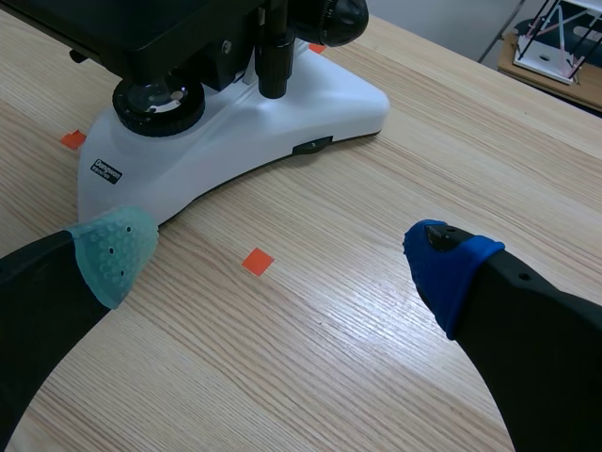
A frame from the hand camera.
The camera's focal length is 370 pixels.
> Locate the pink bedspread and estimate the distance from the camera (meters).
I can't see the pink bedspread here.
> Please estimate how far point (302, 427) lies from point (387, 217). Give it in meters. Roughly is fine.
The Euclidean distance from point (302, 427) to point (387, 217) measures 0.19 m.
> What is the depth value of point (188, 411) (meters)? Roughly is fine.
Measured from the camera, point (188, 411) is 0.24 m away.
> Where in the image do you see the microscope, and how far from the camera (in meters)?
(234, 131), 0.29 m
